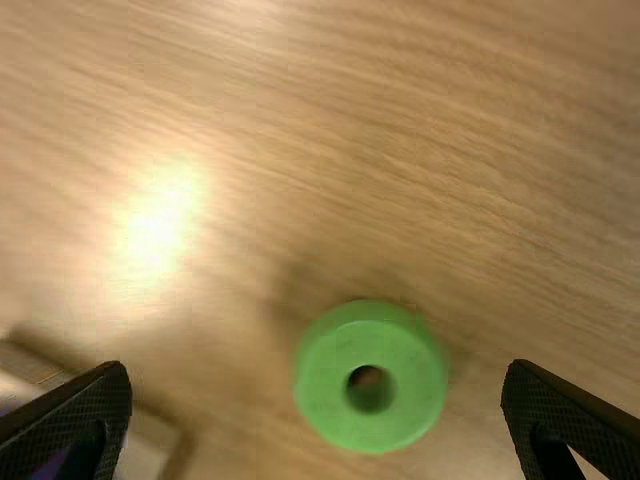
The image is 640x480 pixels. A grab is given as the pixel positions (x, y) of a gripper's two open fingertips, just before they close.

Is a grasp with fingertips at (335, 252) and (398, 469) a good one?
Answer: Yes

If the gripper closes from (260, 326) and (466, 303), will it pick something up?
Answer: No

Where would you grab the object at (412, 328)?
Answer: [[268, 374], [471, 356]]

